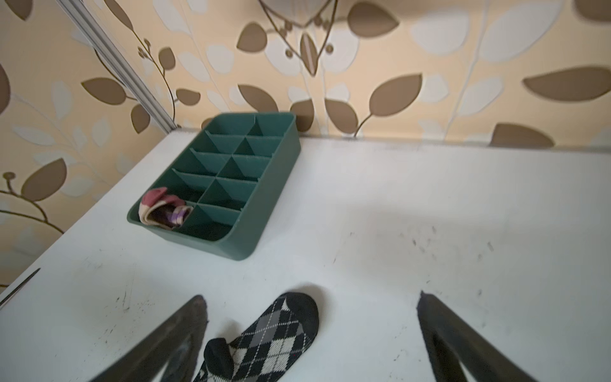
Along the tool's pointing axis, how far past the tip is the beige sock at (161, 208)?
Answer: 10.2 inches
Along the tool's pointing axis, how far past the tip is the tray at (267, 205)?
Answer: 11.0 inches
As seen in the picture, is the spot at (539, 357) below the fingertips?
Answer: yes
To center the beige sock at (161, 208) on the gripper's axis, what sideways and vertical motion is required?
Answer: left by 10.3 inches / down by 4.5 inches
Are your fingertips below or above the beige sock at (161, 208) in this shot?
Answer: below
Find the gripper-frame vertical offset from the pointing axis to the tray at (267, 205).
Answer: down by 4.8 inches
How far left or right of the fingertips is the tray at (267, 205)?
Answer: left by 3.2 inches
